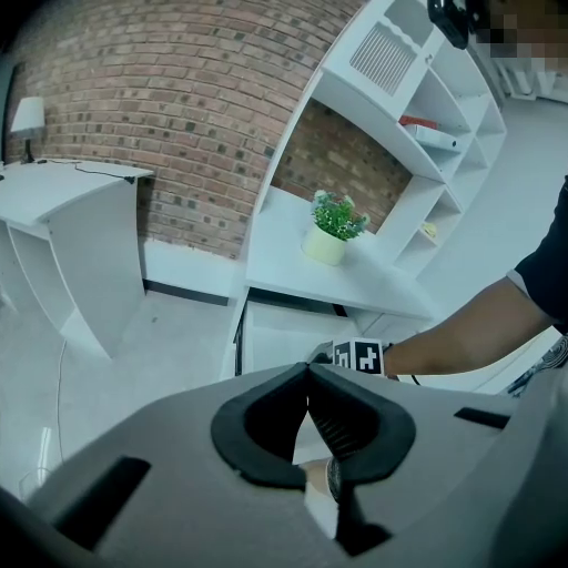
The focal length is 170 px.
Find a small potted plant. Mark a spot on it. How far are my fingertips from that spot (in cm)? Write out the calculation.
Where the fingertips would meet: at (316, 357), depth ≈ 11.0 cm
Small potted plant: at (338, 223), depth ≈ 41.7 cm
Ahead = object depth - fingertip depth = 41.7 - 11.0 = 30.7 cm
Right of the fingertips ≈ 8.0 cm
Down from the fingertips ≈ -20.0 cm
Distance = √(ahead² + right² + down²) = √(30.7² + 8.0² + (-20.0)²) = 37.5 cm
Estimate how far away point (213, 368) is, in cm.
76.8
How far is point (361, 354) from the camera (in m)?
0.239
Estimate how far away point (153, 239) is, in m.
0.750
